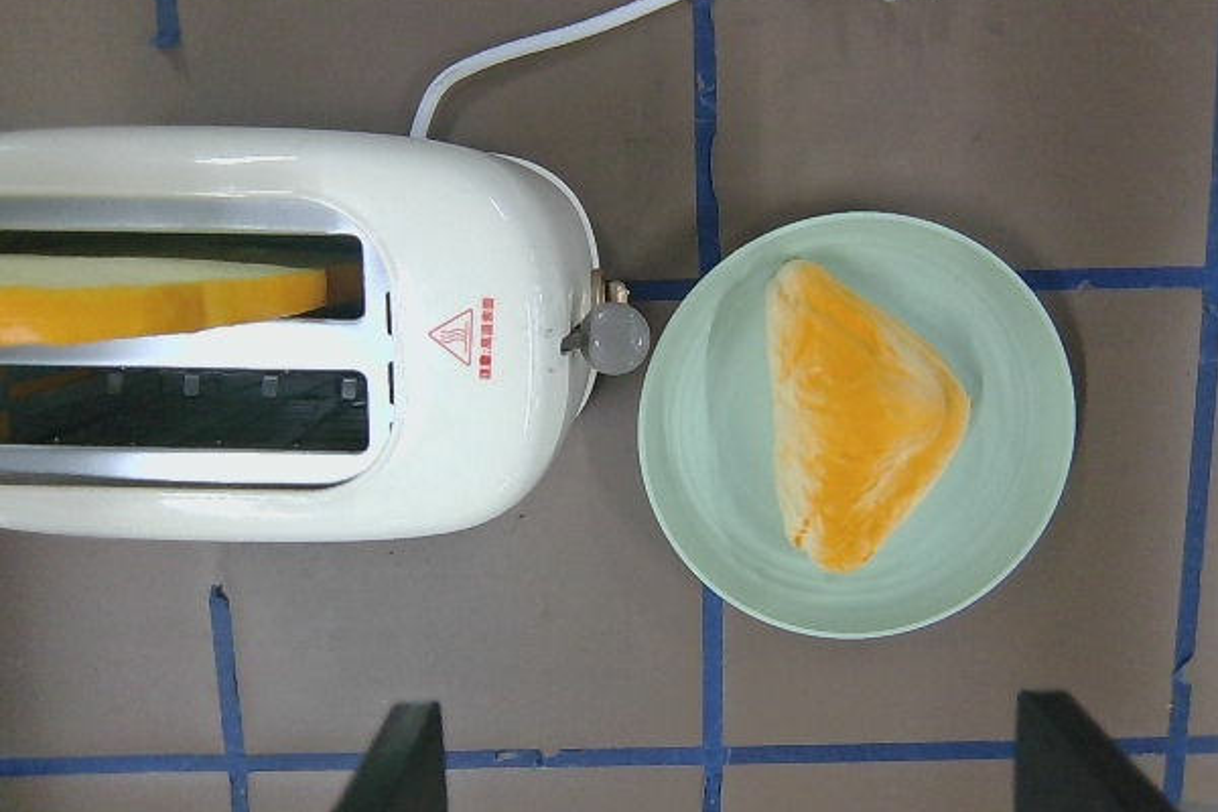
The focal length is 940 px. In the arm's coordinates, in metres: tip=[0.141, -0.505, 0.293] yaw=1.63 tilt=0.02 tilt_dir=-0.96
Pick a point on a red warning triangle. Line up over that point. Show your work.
Red warning triangle: pixel (453, 333)
Spot straight below the gripper: (690, 436)
Gap right in the image ≈ -0.075 m
Gap up in the image ≈ 0.060 m
Image right, in the arm's axes = (cos(yaw), sin(yaw)) = (cos(1.63), sin(1.63)) = (-0.059, 0.998)
Image up, in the arm's axes = (-sin(yaw), cos(yaw)) = (-0.998, -0.059)
Move = gap right · image right + gap up · image up = -0.075 · (-0.059, 0.998) + 0.060 · (-0.998, -0.059) = (-0.055, -0.078) m
Target = tip + move = (0.141, -0.505) + (-0.055, -0.078) = (0.086, -0.583) m
Length of the move = √((-0.055)² + (-0.078)²) = 0.095 m
Lined up before the move (within 0.02 m)? 0.095 ≥ 0.02, so no
